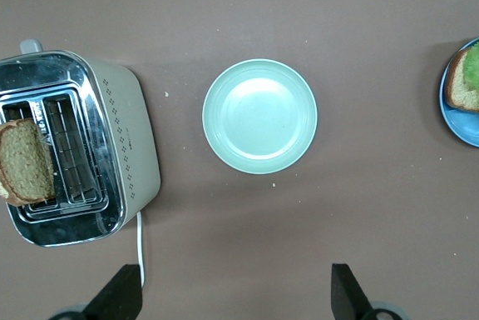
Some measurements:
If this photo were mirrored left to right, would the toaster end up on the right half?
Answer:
Yes
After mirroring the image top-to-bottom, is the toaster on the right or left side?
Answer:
Left
